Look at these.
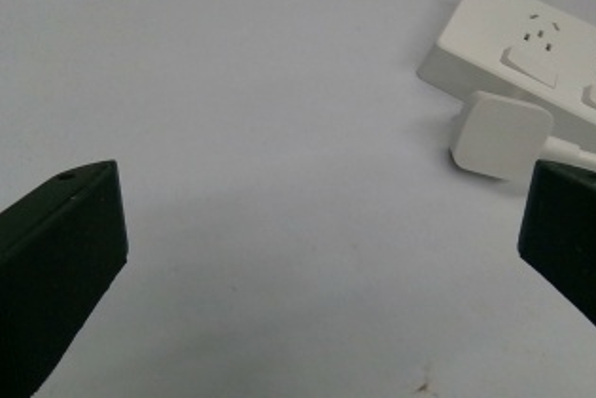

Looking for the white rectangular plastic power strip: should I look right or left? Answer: right
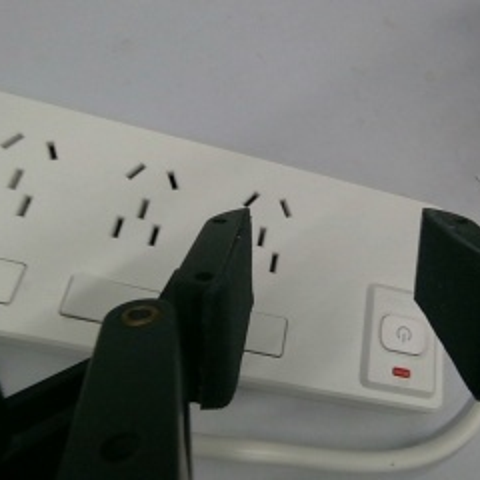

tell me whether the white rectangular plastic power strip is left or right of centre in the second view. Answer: left
